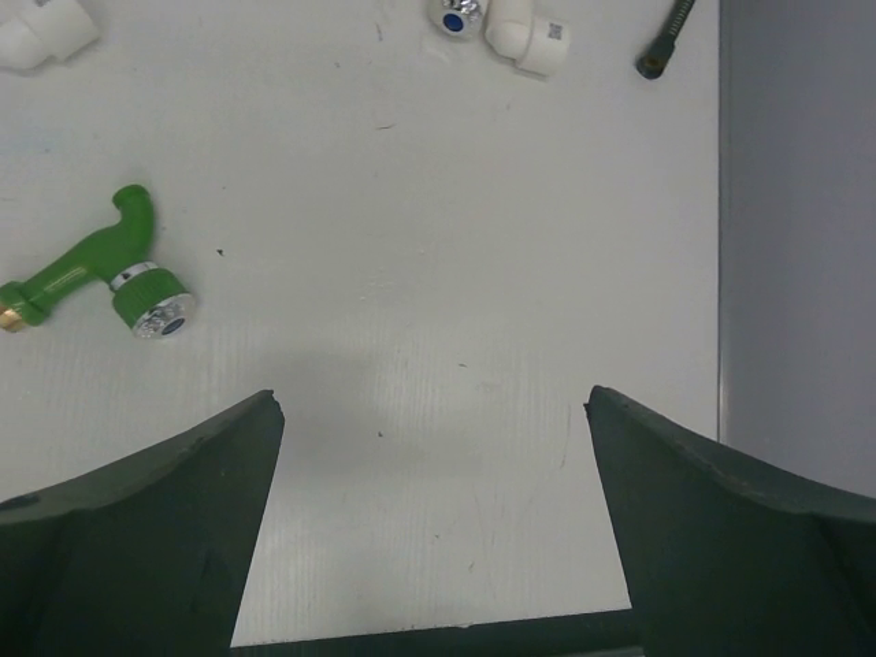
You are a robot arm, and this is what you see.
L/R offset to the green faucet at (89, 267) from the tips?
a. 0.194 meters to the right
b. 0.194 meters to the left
b

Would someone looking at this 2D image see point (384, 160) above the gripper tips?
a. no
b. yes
b

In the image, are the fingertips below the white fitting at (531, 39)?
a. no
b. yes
b

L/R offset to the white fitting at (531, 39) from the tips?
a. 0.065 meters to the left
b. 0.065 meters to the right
b

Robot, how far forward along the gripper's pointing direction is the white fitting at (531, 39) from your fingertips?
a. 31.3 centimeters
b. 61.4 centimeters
a

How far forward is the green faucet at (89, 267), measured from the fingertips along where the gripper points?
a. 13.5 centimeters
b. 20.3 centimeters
a

